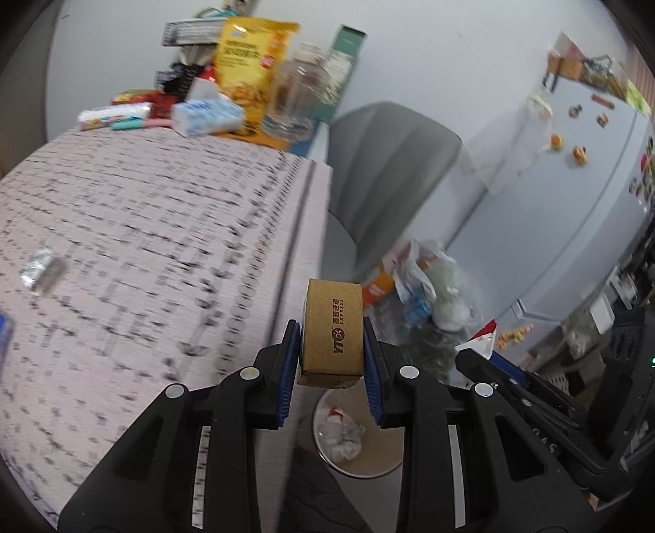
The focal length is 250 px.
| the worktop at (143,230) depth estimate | 21.1 cm. |
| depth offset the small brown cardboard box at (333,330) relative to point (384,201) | -60.1 cm. |
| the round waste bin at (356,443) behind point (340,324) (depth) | 46.5 cm. |
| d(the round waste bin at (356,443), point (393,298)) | 66.5 cm. |
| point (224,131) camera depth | 44.3 cm. |
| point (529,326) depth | 72.2 cm. |
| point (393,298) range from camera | 109.5 cm. |
